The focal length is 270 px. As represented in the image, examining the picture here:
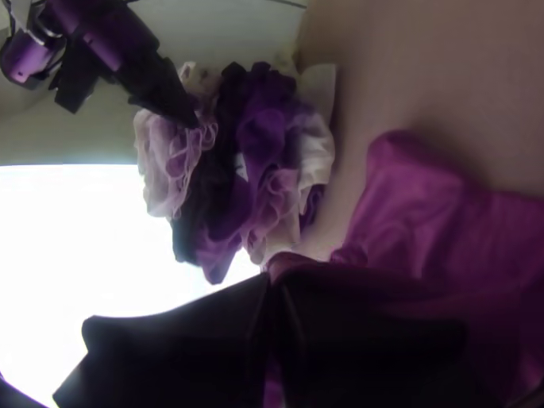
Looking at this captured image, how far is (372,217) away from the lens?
0.20m

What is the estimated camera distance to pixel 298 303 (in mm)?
65

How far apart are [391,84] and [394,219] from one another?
0.406ft

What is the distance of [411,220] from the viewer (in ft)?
0.56

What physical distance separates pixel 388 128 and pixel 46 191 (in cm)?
99.1

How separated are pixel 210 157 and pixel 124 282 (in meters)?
0.47

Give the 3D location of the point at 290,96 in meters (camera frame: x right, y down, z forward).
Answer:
(0.020, -0.118, 0.283)

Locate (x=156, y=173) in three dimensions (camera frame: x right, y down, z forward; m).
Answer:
(-0.152, -0.041, 0.337)

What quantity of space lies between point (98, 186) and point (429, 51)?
3.054ft

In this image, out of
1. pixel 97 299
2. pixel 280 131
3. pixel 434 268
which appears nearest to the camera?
pixel 434 268

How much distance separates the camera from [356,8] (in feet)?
0.82

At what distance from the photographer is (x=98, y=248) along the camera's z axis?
2.047 ft

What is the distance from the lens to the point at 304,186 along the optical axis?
31.5 centimetres

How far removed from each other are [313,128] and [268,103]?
0.196 feet

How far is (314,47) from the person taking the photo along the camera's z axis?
0.35 meters

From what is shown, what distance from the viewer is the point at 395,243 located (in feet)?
0.59

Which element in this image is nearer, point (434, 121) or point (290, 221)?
point (434, 121)

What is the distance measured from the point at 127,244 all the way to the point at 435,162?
2.375ft

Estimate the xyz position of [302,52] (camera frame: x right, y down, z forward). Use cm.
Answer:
(4.9, -24.8, 40.0)

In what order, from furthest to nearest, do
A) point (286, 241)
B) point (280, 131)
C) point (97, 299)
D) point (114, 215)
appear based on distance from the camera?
point (114, 215) > point (97, 299) > point (286, 241) > point (280, 131)

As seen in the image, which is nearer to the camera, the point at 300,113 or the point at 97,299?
the point at 300,113

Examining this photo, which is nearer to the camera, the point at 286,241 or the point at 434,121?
the point at 434,121

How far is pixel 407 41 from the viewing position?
186mm
